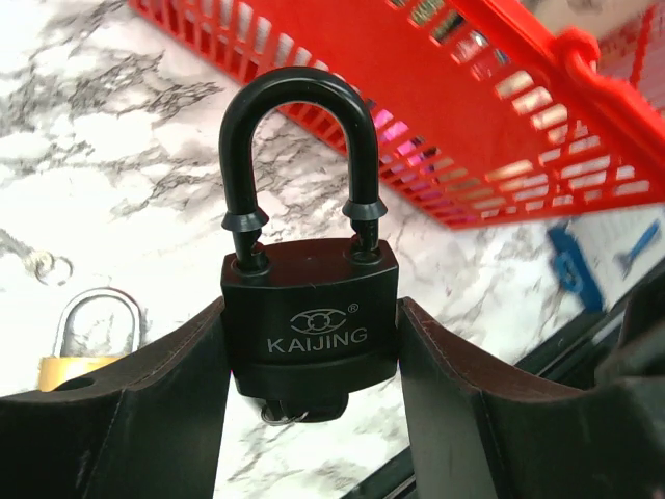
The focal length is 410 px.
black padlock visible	yes
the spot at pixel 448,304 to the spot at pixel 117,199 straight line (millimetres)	327
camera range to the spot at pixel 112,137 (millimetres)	327
